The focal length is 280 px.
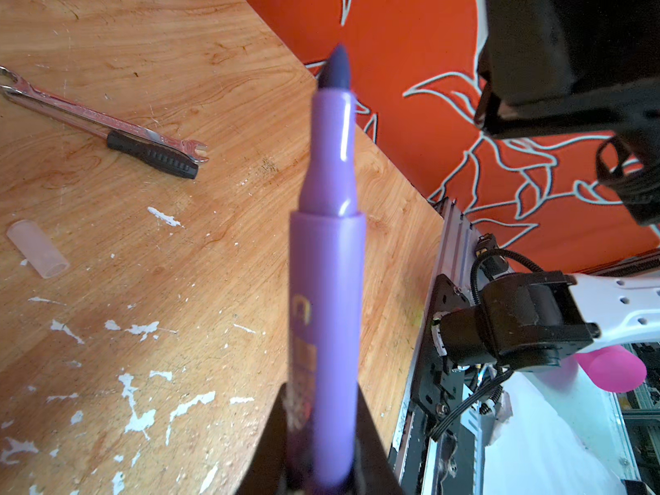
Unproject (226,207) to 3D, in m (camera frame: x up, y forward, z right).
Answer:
(0.039, 0.277, -0.106)

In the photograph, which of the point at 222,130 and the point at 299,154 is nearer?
the point at 222,130

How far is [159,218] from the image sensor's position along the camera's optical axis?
0.764 ft

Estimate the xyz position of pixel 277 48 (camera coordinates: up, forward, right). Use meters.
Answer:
(0.314, 0.453, -0.089)

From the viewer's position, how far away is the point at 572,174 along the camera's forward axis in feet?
1.64

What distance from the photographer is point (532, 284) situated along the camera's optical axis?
0.29 metres

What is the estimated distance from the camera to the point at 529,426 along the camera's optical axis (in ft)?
1.39

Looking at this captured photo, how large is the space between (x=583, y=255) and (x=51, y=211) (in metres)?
0.80

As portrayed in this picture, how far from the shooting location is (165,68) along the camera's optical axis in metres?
0.30

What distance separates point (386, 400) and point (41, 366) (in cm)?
28.2

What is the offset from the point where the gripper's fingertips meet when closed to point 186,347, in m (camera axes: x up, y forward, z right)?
(-0.024, 0.112, -0.103)

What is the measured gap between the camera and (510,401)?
409 millimetres

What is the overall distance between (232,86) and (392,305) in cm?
33.8

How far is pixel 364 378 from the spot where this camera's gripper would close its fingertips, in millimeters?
215

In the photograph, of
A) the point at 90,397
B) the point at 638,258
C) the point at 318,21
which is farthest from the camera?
the point at 638,258

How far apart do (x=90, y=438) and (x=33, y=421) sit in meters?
0.03

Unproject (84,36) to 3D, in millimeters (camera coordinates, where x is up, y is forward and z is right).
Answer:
(198, 257, -247)

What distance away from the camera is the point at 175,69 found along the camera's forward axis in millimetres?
307

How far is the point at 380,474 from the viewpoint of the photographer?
6.5 cm

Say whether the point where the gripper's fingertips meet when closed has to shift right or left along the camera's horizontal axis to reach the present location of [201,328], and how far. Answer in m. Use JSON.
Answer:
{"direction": "left", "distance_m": 0.097}

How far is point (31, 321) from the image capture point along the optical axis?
6.44 inches

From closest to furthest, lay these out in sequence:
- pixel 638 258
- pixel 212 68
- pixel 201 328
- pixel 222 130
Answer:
1. pixel 201 328
2. pixel 222 130
3. pixel 212 68
4. pixel 638 258

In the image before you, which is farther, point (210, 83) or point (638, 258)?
point (638, 258)

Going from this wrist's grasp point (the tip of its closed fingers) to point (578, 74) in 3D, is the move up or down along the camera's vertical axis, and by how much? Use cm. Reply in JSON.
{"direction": "up", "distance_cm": 9.0}

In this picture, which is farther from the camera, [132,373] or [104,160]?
[104,160]

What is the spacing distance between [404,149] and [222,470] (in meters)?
0.56

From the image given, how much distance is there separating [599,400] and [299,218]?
2.720 feet
